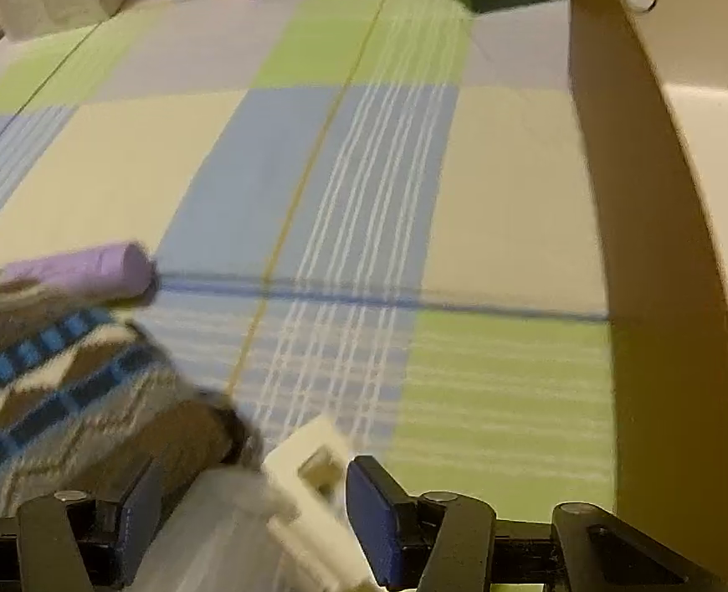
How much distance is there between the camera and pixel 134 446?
0.207 meters

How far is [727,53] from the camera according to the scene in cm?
32.9

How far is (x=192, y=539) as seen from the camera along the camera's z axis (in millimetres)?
200

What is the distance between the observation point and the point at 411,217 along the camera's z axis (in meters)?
0.320

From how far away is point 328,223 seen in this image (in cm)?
32.5

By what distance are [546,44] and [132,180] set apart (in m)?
0.298

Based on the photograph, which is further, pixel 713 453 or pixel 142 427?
pixel 142 427

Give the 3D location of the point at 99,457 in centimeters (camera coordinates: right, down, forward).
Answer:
(-9.3, 5.8, 20.3)

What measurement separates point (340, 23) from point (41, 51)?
0.307 meters

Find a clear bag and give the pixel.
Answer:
(206, 560)

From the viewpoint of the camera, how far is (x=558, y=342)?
0.868 ft

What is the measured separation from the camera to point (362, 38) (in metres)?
0.441

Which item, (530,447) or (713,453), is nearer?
(713,453)

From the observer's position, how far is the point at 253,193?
34.8 centimetres

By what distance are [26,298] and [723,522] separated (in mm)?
264

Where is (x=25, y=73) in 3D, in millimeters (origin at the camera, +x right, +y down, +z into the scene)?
(-312, -218, 506)

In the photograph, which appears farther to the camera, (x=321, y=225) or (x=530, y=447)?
(x=321, y=225)

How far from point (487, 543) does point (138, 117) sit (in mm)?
415

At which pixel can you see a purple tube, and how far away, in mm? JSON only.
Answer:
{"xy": [88, 268], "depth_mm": 301}
